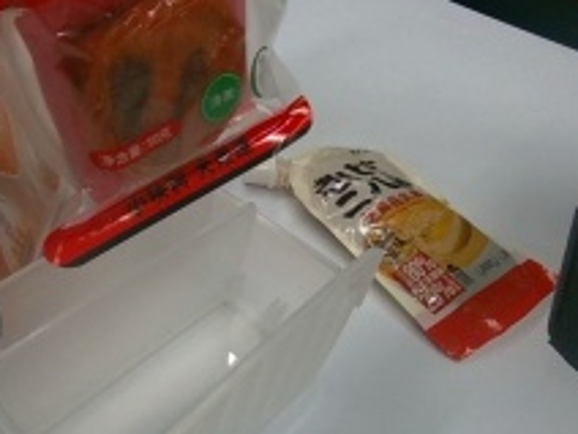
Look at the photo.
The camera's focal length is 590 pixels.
Query: Which of these is closer to the viewer: the tub located at (175,391) or the hanging packet located at (167,77)?
(A) the hanging packet
(B) the tub
Result: (A)
Query: How far back is the spot at (503,137) relative to the spot at (568,380), as seen by the camera?
(A) 30.3cm
(B) 16.9cm
(C) 9.4cm
(D) 54.5cm
Result: (B)
Query: Say the depth of the spot at (533,432).
(A) 26.2cm
(B) 18.0cm
Result: (A)
